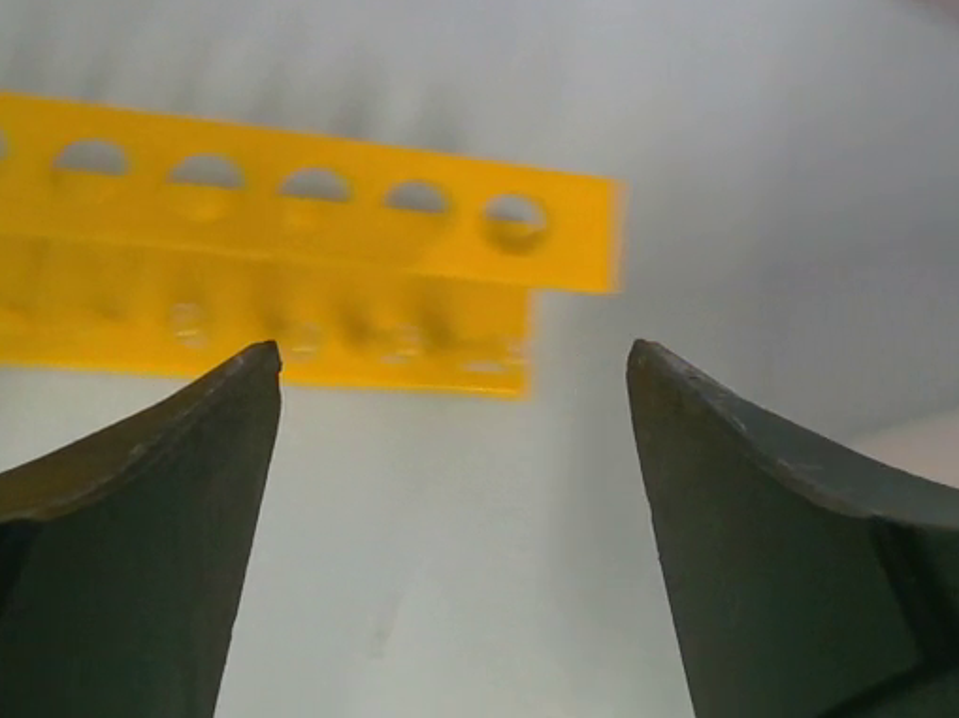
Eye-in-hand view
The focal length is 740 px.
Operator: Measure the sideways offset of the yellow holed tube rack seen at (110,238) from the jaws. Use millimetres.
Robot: Left 96mm.
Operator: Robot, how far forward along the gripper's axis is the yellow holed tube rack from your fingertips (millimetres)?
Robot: Approximately 56mm.
